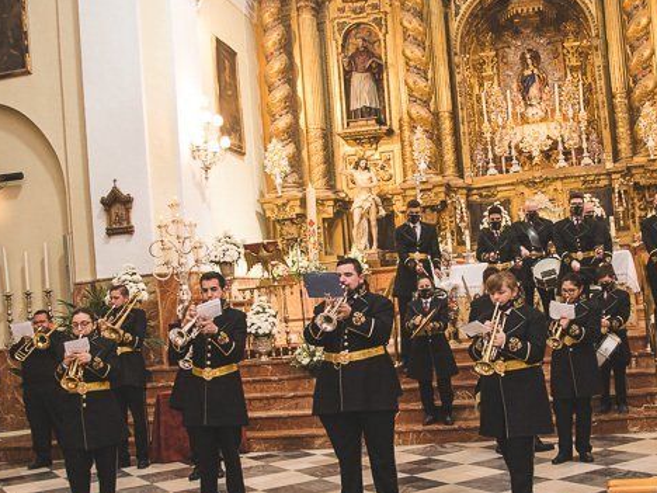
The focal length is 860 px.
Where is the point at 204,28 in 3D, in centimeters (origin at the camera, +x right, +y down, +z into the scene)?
(-211, -375, 1547)

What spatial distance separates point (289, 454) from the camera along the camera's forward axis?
9744 mm

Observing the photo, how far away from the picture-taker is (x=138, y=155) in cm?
1342

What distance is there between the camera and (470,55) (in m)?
17.4

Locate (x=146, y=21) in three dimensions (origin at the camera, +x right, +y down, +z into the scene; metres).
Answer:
(-2.76, -3.43, 13.83)

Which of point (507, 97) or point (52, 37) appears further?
point (507, 97)

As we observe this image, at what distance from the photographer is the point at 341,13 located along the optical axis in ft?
57.6

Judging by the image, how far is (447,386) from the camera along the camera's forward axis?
9.45 meters

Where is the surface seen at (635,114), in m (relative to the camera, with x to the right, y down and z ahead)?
(5.70, -2.46, 15.68)

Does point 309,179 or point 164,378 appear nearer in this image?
point 164,378

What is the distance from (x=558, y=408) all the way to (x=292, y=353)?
4992mm

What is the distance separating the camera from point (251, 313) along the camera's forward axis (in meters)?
12.0

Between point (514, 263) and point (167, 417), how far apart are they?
4395 millimetres

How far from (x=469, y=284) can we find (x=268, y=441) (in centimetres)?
392

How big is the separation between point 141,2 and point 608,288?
876 centimetres

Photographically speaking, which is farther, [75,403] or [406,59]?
[406,59]

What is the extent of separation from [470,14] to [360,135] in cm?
325

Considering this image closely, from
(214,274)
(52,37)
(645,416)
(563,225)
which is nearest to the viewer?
(214,274)

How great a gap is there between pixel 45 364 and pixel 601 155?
10.8 metres

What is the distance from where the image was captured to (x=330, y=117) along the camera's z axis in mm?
17313

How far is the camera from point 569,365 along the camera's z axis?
7.70m

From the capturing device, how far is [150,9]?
13.9m

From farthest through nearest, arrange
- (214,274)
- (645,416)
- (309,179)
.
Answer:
(309,179) > (645,416) > (214,274)
